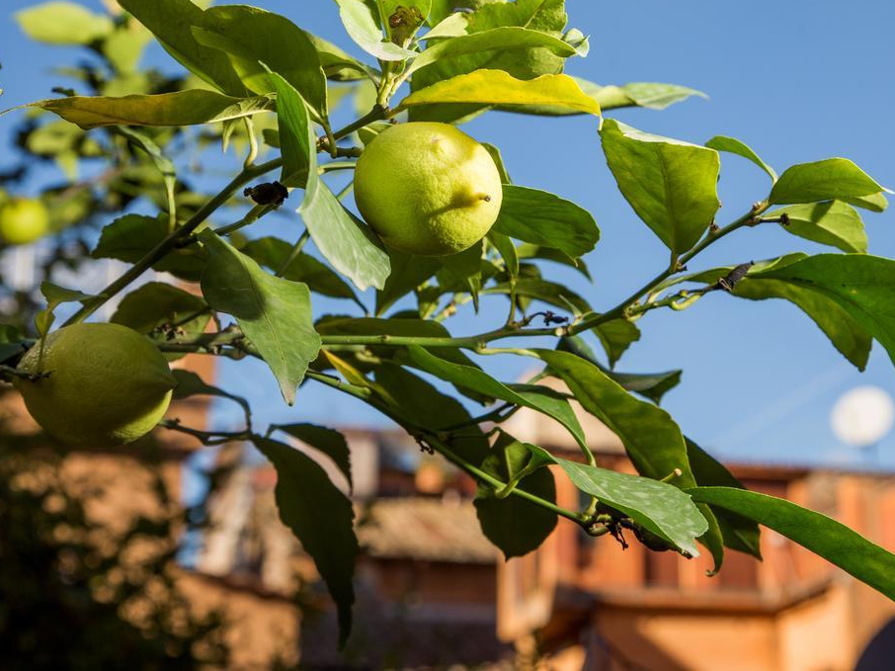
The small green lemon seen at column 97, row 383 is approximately 48 mm in width.
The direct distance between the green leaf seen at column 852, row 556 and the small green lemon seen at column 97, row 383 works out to 293 mm.
